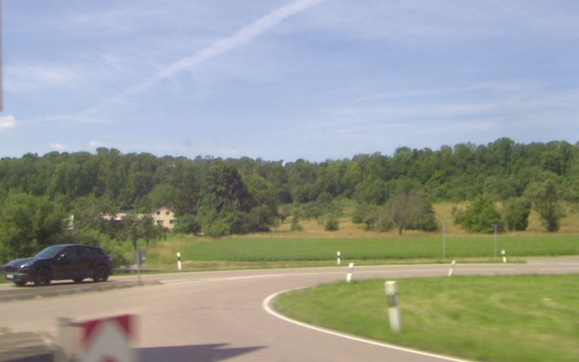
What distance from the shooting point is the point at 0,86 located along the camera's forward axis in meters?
8.56

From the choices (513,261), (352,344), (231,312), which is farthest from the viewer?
(513,261)

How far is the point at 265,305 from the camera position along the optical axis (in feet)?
60.2

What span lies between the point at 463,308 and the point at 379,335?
9307 mm

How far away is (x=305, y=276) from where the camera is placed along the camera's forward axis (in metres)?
33.4

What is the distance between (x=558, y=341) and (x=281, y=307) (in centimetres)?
740

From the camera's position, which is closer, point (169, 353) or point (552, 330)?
point (169, 353)

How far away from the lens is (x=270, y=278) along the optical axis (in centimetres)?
3158

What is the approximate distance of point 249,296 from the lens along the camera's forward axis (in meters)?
21.6

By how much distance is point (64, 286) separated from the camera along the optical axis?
2166 centimetres

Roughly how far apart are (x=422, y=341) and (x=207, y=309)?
7610mm

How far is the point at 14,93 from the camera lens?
850cm

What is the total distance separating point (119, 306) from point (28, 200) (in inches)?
1242

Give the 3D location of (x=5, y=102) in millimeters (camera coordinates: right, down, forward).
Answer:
(-3864, -1028, 8440)

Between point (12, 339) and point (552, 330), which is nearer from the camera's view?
point (12, 339)

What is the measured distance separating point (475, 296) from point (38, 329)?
16.7 meters

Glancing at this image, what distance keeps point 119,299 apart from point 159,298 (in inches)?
50.2

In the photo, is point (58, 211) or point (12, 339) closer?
point (12, 339)

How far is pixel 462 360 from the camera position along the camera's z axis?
9414mm

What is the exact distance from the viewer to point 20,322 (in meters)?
12.9

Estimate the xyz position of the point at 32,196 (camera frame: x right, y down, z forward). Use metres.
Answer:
(-18.81, 1.06, 45.02)

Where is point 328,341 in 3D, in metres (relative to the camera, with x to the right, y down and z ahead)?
(0.69, 2.77, 11.25)

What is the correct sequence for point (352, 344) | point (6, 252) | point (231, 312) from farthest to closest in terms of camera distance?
point (6, 252) > point (231, 312) > point (352, 344)
